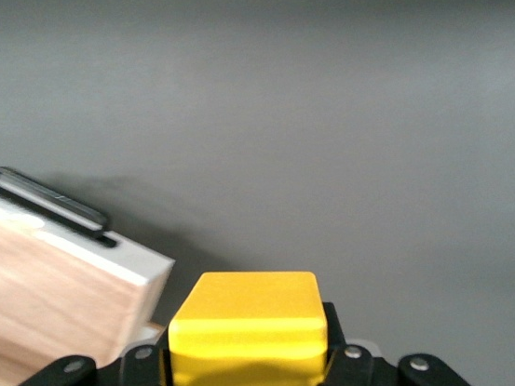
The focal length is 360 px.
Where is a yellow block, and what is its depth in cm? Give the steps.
Pixel: (249, 329)
Edge pixels: (169, 346), (326, 346)
Span in the image = 326 − 169 = 157 px
Actual span ≈ 5.1 cm
Distance = focal length × actual span / span in the image = 360 × 5.1 / 157 = 11.7 cm
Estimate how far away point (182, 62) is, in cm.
51.7
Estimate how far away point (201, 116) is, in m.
0.529
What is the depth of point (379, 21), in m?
0.480
